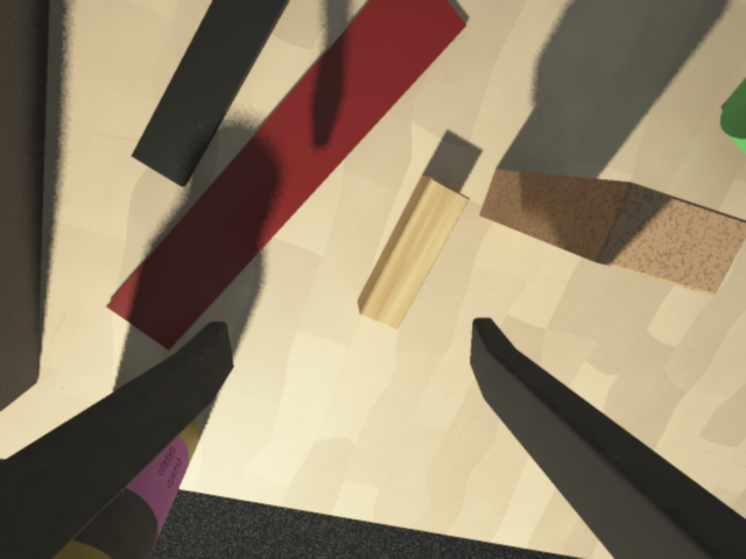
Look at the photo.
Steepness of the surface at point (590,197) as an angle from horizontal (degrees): 90°
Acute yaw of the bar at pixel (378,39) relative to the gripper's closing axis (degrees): 44°
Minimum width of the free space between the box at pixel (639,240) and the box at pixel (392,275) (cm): 1.3cm
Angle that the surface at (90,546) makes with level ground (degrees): 88°
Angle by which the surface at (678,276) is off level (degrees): 2°
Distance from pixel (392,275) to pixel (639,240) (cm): 8.8cm
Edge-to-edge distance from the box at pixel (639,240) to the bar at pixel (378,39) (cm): 5.0cm
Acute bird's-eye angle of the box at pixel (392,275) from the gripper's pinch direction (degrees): 62°
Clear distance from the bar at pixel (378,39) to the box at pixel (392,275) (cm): 2.8cm
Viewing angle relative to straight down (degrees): 18°
